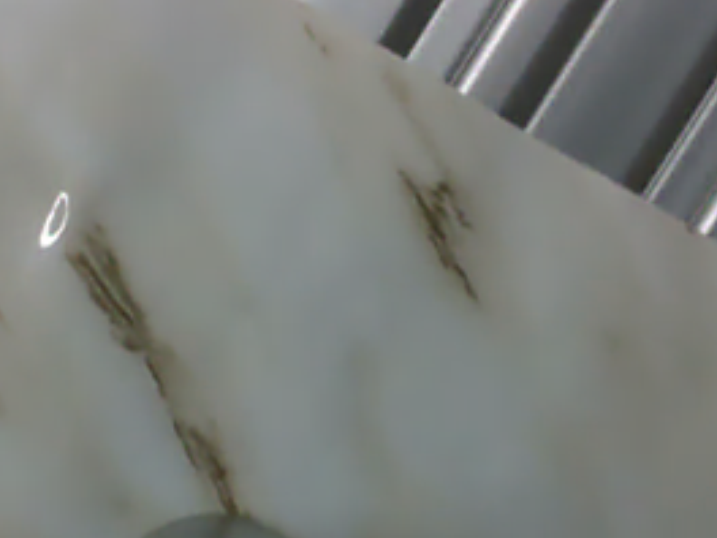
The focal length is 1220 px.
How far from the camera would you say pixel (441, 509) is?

Approximately 36.1cm.

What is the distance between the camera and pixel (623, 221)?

Roughly 37.1cm.

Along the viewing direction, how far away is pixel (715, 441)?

I'd estimate 37.2cm.

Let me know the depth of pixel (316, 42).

The depth is 36.1cm.

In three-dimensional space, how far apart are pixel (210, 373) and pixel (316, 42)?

10.1cm

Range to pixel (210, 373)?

The camera is 35.4cm from pixel (210, 373).

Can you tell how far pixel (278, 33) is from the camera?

Close to 35.9cm.

